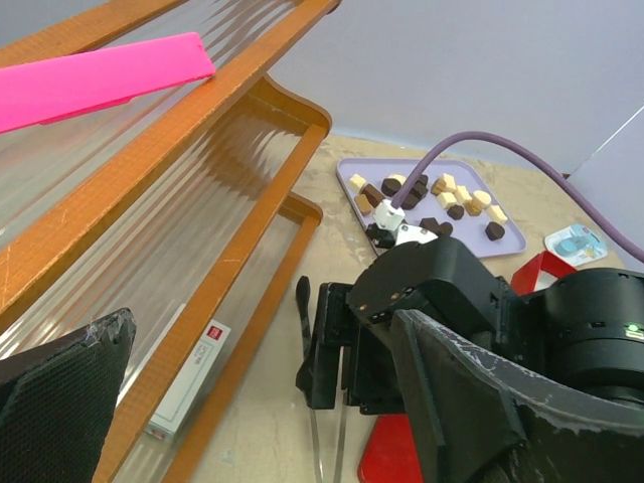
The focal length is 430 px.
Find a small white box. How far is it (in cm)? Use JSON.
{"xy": [170, 413], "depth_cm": 35.8}
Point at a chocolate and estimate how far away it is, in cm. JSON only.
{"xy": [496, 231], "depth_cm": 71.6}
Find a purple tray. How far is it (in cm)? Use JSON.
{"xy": [371, 168], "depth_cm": 74.1}
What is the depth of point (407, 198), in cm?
69.7
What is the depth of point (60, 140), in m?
0.21
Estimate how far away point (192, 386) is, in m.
0.38
